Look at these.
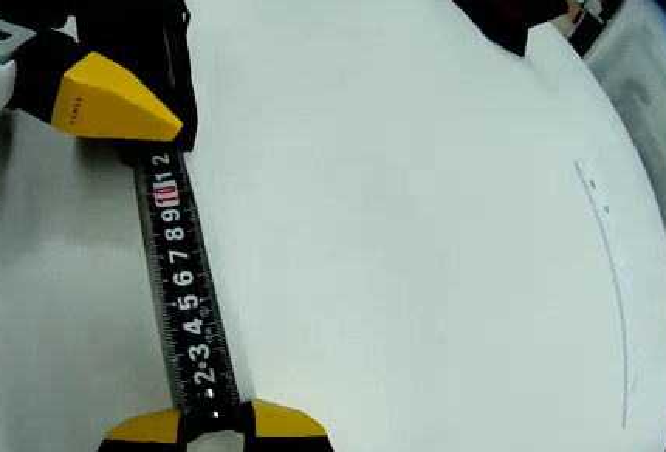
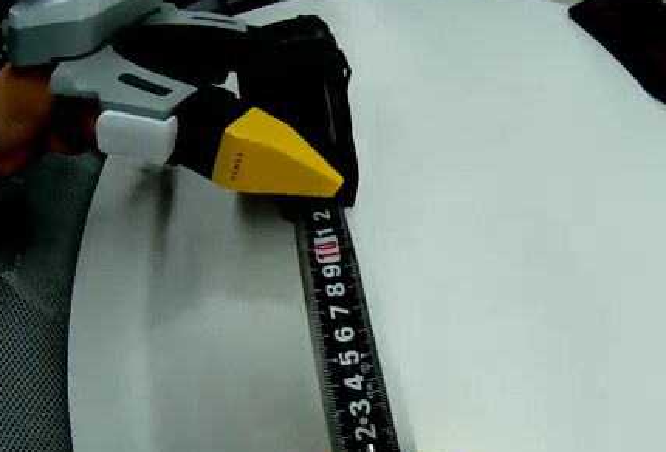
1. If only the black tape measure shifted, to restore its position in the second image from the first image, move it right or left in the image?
right
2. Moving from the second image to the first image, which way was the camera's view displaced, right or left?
right
